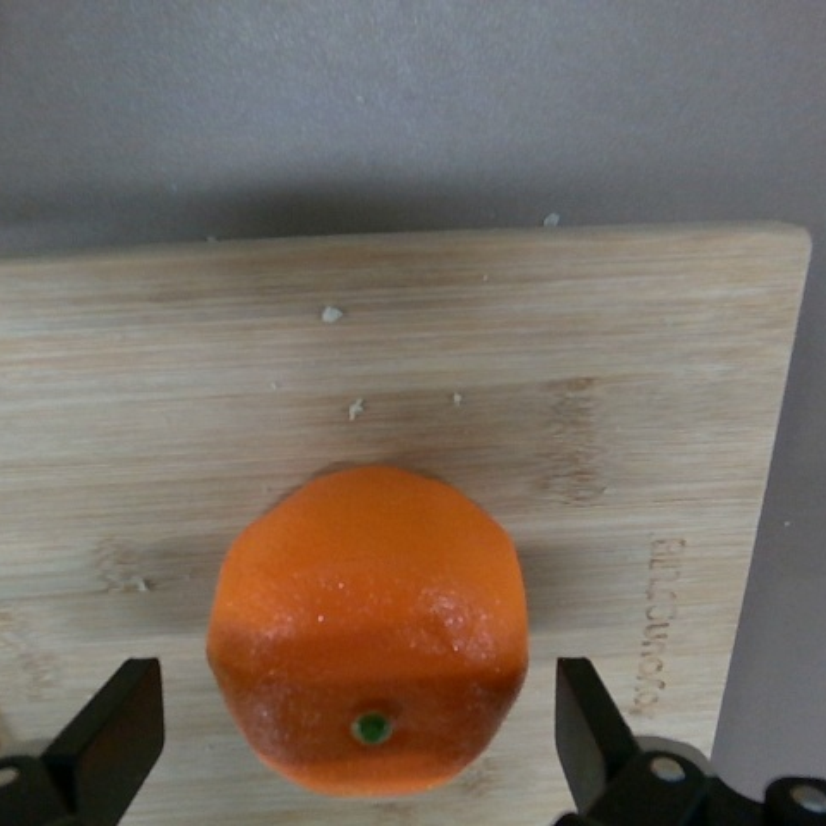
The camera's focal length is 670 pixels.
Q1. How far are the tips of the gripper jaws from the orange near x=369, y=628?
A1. Around 4.3 centimetres.

